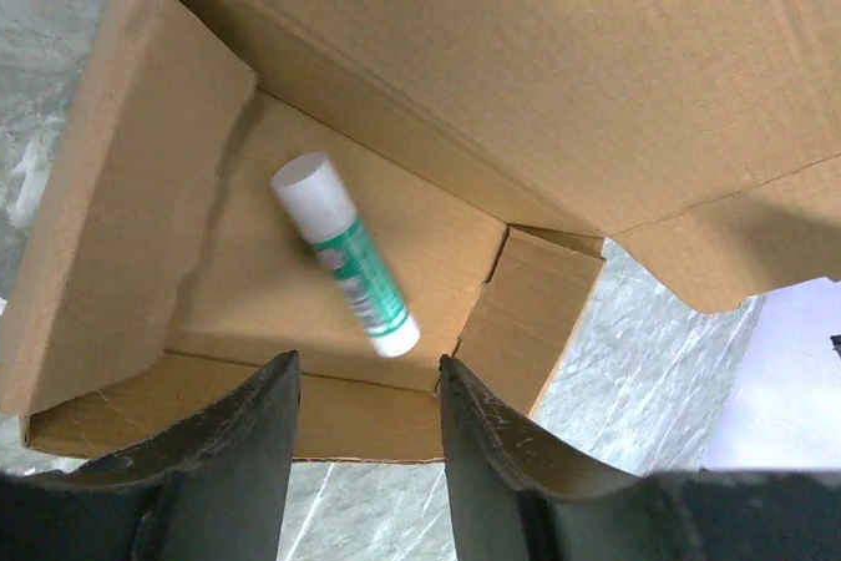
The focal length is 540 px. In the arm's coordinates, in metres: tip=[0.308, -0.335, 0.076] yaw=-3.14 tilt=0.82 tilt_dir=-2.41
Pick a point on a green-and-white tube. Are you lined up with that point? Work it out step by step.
Green-and-white tube: pixel (345, 256)
Where the gripper would land, going straight down: (271, 301)
Offset right in the image ≈ 0.017 m
Offset up in the image ≈ 0.019 m
Image right, in the arm's axes = (cos(yaw), sin(yaw)) = (cos(-3.14), sin(-3.14)) = (-1.000, -0.002)
Image up, in the arm's axes = (-sin(yaw), cos(yaw)) = (0.002, -1.000)
Move = offset right × image right + offset up × image up = 0.017 × (-1.000, -0.002) + 0.019 × (0.002, -1.000) = (-0.017, -0.019) m
New position = tip + move = (0.308, -0.335) + (-0.017, -0.019) = (0.291, -0.354) m
Length of the move = √((-0.017)² + (-0.019)²) = 0.025 m
Lined up (within 0.02 m)? 0.025 ≥ 0.02, so no
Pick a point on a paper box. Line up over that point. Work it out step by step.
Paper box: pixel (115, 225)
Where the gripper would land, going straight down: (271, 301)
Offset right in the image ≈ -0.056 m
Offset up in the image ≈ 0.044 m
Image right, in the arm's axes = (cos(yaw), sin(yaw)) = (cos(-3.14), sin(-3.14)) = (-1.000, -0.002)
Image up, in the arm's axes = (-sin(yaw), cos(yaw)) = (0.002, -1.000)
Move = offset right × image right + offset up × image up = -0.056 × (-1.000, -0.002) + 0.044 × (0.002, -1.000) = (0.056, -0.044) m
New position = tip + move = (0.308, -0.335) + (0.056, -0.044) = (0.364, -0.379) m
Length of the move = √(0.056² + (-0.044)²) = 0.071 m
Lined up before moving (within 0.02 m)? 0.071 ≥ 0.02, so no
